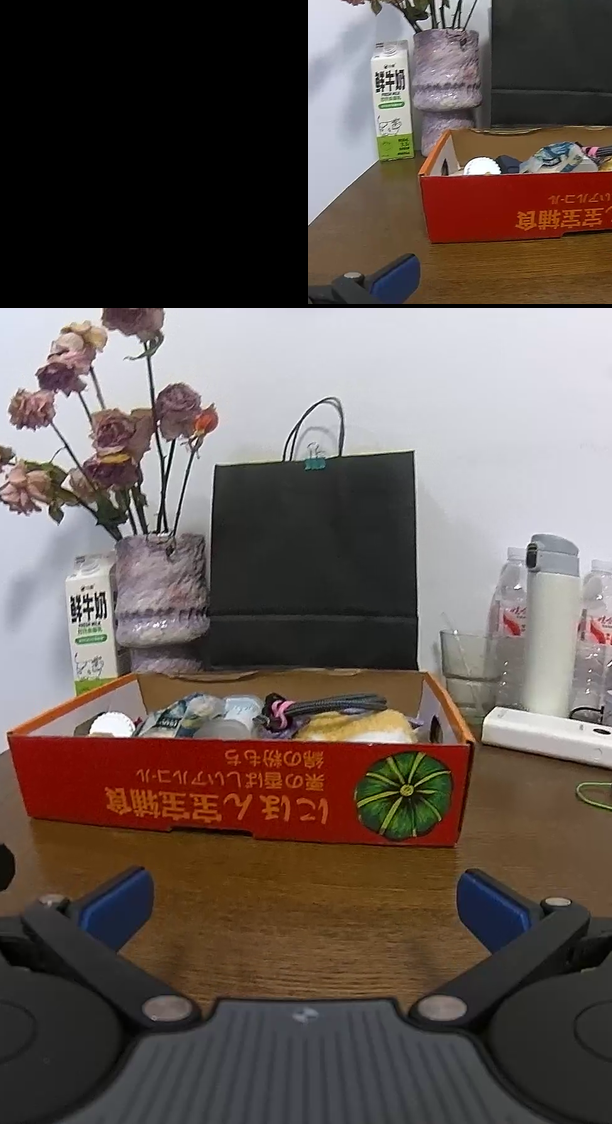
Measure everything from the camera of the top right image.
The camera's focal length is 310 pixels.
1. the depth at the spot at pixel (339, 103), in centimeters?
71.3 cm
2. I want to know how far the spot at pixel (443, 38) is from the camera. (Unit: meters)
0.525 m
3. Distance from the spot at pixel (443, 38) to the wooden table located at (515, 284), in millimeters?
429 mm
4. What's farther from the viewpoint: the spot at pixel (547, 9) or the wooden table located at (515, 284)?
the spot at pixel (547, 9)
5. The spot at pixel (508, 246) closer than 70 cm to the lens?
yes
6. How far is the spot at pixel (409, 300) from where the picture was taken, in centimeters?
22.2 cm
